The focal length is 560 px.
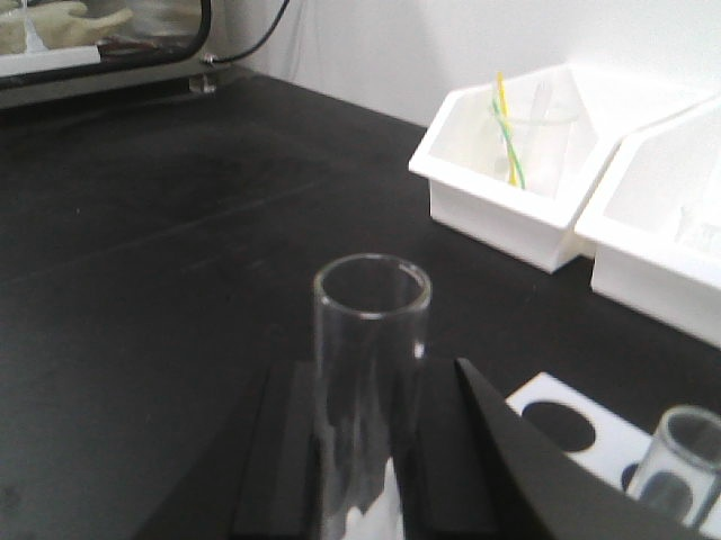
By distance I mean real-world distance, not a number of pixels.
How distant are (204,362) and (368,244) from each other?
0.19 m

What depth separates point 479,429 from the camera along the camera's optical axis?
88 millimetres

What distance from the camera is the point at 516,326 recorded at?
0.40 metres

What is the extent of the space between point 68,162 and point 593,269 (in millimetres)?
581

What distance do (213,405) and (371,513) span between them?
0.802 feet

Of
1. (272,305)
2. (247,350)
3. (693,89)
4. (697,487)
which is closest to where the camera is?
(697,487)

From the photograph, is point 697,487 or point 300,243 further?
point 300,243

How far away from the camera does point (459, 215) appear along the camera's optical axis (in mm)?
505

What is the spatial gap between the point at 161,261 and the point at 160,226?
68 millimetres

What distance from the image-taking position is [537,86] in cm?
55.8

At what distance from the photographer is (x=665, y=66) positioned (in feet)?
1.77

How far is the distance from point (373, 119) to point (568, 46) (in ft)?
1.01

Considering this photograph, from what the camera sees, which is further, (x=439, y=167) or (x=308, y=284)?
(x=439, y=167)

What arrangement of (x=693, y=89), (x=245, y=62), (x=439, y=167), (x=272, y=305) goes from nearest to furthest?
(x=272, y=305) → (x=439, y=167) → (x=693, y=89) → (x=245, y=62)

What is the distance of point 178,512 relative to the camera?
0.228 ft

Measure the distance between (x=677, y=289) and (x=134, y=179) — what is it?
528mm

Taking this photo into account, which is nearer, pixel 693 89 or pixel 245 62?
pixel 693 89

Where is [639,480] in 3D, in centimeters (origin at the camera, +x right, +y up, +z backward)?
(8.4, -6.9, -17.0)

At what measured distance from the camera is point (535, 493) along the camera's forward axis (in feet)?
0.22

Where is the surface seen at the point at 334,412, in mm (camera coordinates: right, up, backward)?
(-4, -26, -92)

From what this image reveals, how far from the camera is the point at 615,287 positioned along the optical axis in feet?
1.36

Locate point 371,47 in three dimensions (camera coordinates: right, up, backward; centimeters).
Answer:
(1.5, 30.1, -82.3)

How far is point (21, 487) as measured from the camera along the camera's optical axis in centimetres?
27.5
